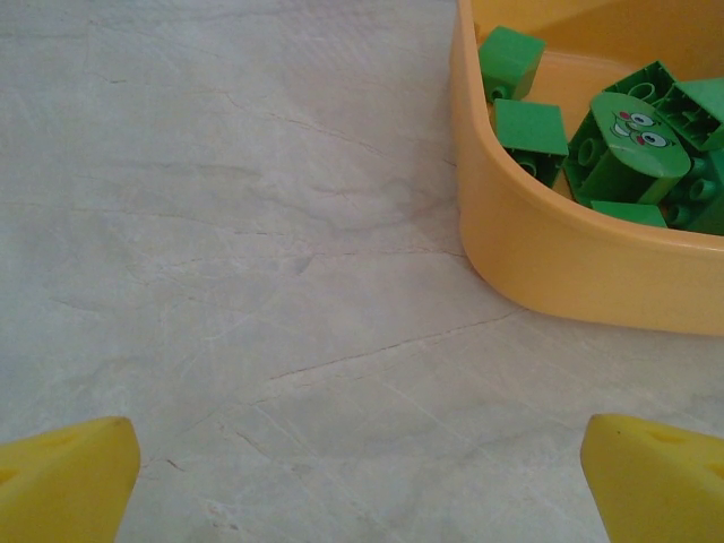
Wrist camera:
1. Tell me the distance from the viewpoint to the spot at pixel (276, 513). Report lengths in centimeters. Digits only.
13.2
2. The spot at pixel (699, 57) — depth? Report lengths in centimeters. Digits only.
26.3
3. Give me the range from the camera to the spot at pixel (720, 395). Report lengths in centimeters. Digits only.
16.6
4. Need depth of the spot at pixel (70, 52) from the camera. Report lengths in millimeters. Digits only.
278
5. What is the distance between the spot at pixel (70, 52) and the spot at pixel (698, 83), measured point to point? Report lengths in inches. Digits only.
13.8
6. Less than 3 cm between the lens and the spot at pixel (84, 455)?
no
